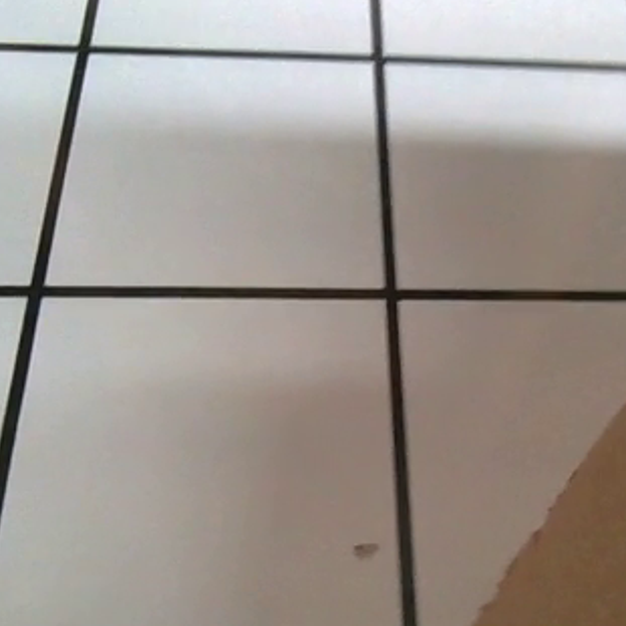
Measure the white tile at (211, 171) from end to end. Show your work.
True size ≈ 9.5 cm
Opposite edges: (68, 169), (376, 174)
Size in the image = √((376 - 68)² + (174 - 169)²) = 308 px
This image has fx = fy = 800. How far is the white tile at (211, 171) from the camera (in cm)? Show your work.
Distance from the camera = focal length × true size / size in the image = 800 × 9.5 / 308 = 24.7 cm
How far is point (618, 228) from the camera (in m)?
0.249
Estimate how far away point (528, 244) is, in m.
0.243
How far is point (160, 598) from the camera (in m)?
0.185
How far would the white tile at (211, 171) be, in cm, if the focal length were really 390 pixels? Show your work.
Distance from the camera = focal length × true size / size in the image = 390 × 9.5 / 308 = 12.0 cm
